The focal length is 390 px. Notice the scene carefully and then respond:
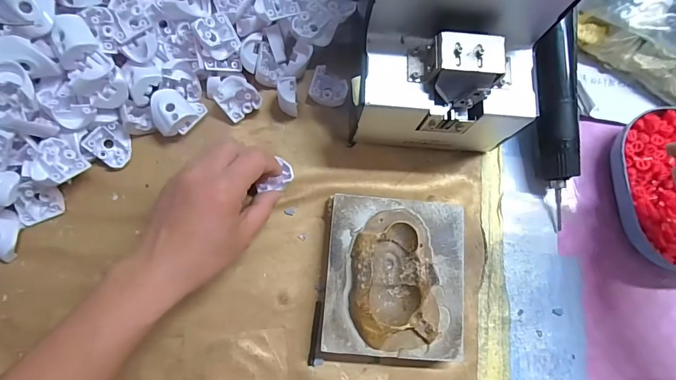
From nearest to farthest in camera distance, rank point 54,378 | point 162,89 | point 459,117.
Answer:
1. point 54,378
2. point 459,117
3. point 162,89

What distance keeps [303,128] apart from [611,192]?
275 mm

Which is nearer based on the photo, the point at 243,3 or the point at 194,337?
the point at 194,337

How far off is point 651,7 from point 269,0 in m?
0.328

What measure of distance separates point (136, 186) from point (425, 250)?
0.233 m

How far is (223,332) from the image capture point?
0.291m

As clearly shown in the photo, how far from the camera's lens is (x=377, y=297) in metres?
0.288

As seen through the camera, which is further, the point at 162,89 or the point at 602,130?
the point at 602,130

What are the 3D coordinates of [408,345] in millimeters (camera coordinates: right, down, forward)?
(50, 111, 278)

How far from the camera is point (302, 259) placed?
0.308 metres

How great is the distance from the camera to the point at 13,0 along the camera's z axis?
26.4 centimetres

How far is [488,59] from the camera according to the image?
0.252 m

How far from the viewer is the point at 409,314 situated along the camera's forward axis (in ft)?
0.925

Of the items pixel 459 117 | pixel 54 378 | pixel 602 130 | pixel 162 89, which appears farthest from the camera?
pixel 602 130

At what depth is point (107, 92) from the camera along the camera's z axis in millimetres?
289

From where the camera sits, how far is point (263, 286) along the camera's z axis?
300 mm

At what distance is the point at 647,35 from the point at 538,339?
0.280 meters

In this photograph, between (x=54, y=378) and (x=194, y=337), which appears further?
(x=194, y=337)

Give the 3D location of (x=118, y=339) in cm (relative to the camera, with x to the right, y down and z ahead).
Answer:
(-12.5, 8.5, 22.0)

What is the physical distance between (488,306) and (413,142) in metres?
0.146

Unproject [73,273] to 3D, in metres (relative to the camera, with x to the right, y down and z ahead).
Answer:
(-0.200, 0.063, 0.294)

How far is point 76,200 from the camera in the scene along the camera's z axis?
1.001 ft

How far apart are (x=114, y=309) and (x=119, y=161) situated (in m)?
0.136
